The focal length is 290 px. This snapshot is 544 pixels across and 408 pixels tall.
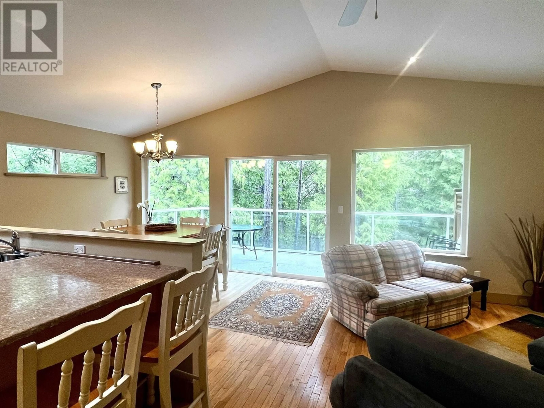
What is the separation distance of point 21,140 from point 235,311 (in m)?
3.39

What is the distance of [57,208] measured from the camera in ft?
13.1

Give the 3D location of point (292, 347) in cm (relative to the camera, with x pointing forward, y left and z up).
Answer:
(256, -19, -129)

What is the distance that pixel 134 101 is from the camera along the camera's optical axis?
389 cm

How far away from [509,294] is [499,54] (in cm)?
277

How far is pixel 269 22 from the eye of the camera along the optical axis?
2.76 metres

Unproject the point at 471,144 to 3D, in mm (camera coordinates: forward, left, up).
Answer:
(3600, -2513, 752)

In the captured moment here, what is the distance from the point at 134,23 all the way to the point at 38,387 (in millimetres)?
2622

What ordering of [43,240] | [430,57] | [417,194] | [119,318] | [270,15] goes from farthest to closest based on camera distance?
[417,194], [430,57], [270,15], [43,240], [119,318]

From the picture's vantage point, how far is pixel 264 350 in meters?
2.53

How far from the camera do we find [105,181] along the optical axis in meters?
4.78

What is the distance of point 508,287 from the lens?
3.54m

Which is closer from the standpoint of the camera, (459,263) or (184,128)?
(459,263)

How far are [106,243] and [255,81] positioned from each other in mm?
3009

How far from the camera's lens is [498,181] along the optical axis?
3514mm

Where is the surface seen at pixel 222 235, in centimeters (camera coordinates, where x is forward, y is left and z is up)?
(401, 70, -44)

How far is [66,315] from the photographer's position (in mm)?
1064

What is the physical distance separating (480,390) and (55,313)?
1.53 meters

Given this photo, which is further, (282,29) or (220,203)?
(220,203)

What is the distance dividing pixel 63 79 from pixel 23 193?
159 cm

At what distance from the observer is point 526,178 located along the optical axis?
11.2ft

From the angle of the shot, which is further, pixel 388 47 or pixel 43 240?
pixel 388 47

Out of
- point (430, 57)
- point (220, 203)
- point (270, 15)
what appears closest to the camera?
point (270, 15)
